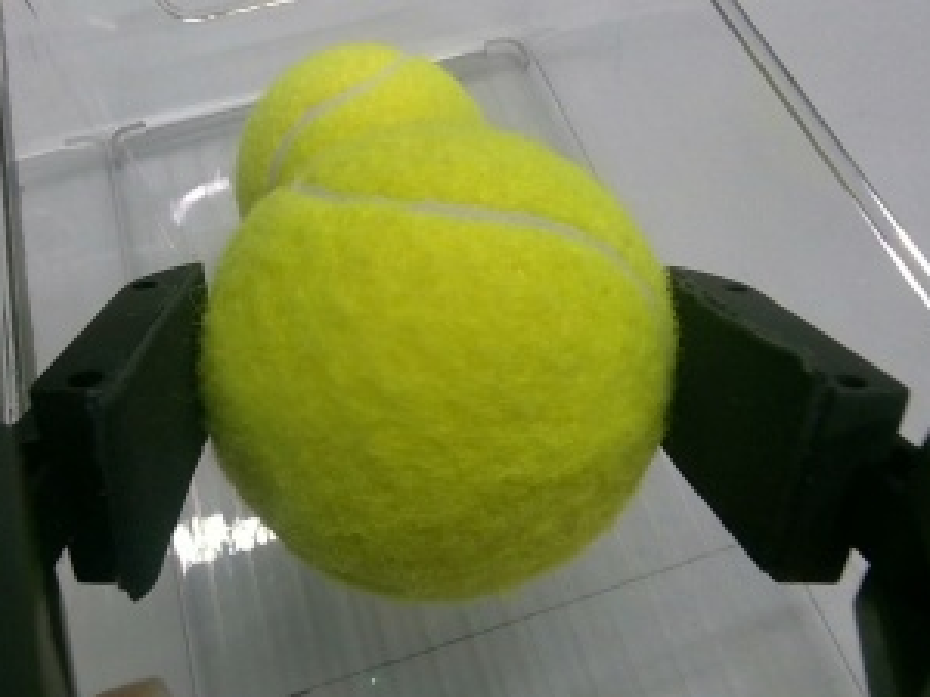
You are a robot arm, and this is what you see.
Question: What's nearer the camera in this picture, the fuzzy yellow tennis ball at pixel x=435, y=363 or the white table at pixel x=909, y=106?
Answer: The fuzzy yellow tennis ball.

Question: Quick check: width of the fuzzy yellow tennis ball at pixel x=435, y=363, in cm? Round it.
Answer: 7 cm.

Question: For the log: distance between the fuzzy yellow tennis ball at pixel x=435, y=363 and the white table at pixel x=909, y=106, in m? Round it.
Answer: 0.24 m.

